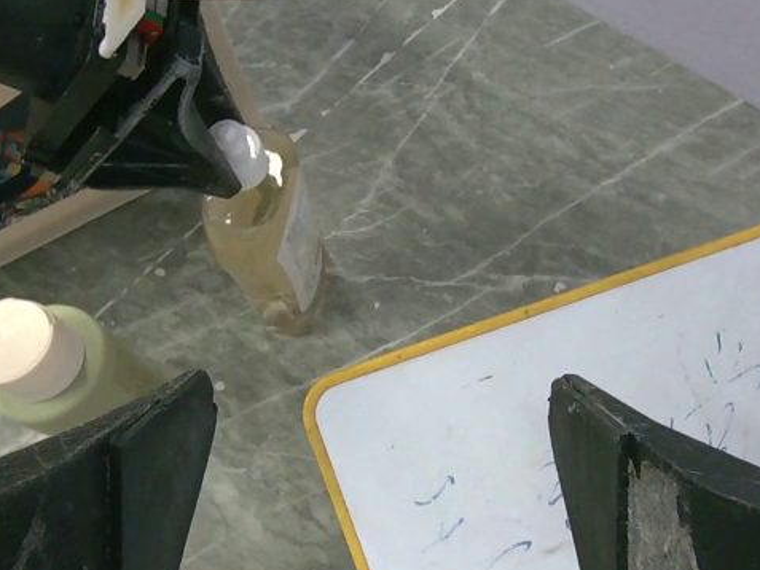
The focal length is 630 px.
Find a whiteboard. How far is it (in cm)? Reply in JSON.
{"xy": [714, 338], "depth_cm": 34.5}
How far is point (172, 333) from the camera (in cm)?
48.1
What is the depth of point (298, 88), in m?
0.572
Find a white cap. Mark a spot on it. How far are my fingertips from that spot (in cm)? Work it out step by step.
Where the fingertips would meet: at (392, 380), depth ≈ 14.9 cm
White cap: at (16, 349), depth ≈ 31.2 cm
Forward = object depth − fingertip depth = 31.2 − 14.9 = 16.3 cm
Right of the fingertips ≈ -19.2 cm
Down from the fingertips ≈ 0.3 cm
Distance = √(forward² + right² + down²) = √(16.3² + (-19.2)² + 0.3²) = 25.2 cm
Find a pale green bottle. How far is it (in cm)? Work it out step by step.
Location: (51, 370)
Edge pixels: (13, 420), (93, 318)
Size in pixels = √((93 − 13)² + (420 − 318)²) = 130 px
Actual size ≈ 6.6 cm
Distance = focal length × actual size / size in pixels = 630 × 6.6 / 130 = 32.0 cm
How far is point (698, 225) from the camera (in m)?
0.500
